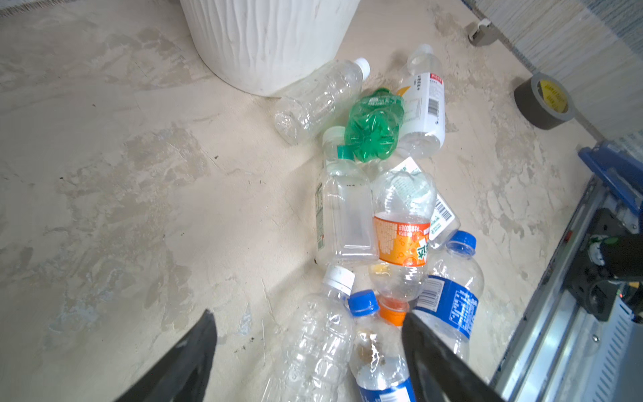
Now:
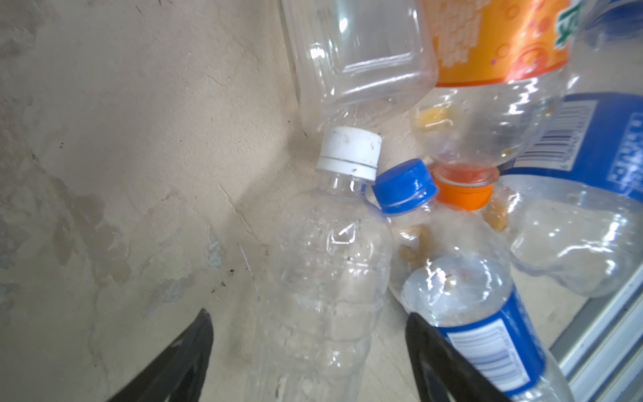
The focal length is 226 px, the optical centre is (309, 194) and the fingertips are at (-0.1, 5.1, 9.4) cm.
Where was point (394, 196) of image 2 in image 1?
[358, 306]
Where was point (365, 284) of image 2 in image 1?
[341, 349]
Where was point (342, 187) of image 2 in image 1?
[334, 295]
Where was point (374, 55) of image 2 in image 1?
[356, 243]
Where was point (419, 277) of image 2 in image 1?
[367, 364]
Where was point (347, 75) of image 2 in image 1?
[345, 248]
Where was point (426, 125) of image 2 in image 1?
[376, 272]
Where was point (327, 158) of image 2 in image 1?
[328, 278]
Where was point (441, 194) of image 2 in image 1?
[381, 311]
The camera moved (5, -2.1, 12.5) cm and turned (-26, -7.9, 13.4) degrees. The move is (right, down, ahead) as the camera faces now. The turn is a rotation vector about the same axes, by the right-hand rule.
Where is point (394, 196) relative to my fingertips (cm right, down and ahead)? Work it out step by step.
Same point in image 1: (358, 306)
Lens distortion: small, but non-square pixels can throw off triangulation
Estimated depth ~ 11.6 cm
Right of the camera = (x - centre x) * depth / focal length = (394 - 309) * 11.6 / 226 = 4.4 cm
Down from the camera = (y - centre y) * depth / focal length = (196 - 194) * 11.6 / 226 = 0.1 cm
Offset = (right, down, depth) - fingertips = (4.4, 0.1, 11.6) - (-0.1, 5.1, 9.4) = (4.5, -5.0, 2.2) cm
Between the fingers? no
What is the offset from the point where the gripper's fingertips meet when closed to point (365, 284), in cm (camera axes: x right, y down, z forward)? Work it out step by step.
Same point in image 1: (341, 349)
Lens distortion: small, but non-square pixels can throw off triangulation
Estimated depth ~ 10.3 cm
Right of the camera ~ 2.6 cm
Down from the camera ~ 3.9 cm
Offset = (right, down, depth) - fingertips = (2.6, 3.9, 10.3) - (-0.1, 5.1, 9.4) = (2.7, -1.2, 0.9) cm
Between the fingers? maybe
